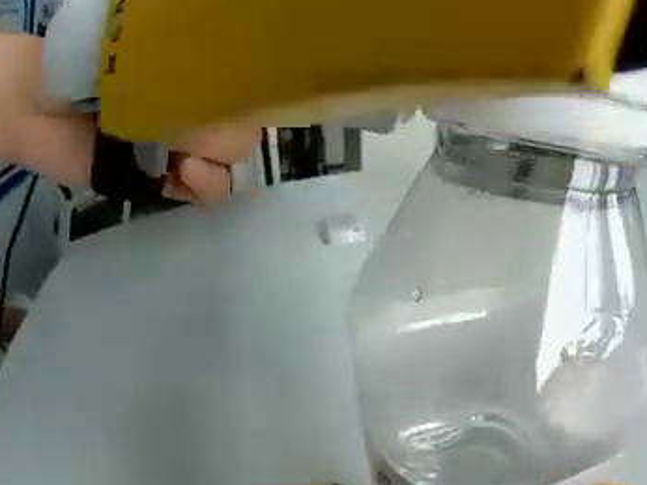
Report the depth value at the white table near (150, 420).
approximately 20.4 cm
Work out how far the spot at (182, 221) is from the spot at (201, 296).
approximately 18.1 cm
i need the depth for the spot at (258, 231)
approximately 40.5 cm
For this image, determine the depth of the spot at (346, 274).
approximately 31.3 cm
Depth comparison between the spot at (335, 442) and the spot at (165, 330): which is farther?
the spot at (165, 330)
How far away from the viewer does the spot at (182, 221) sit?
approximately 46.3 cm
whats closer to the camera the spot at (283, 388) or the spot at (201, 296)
the spot at (283, 388)
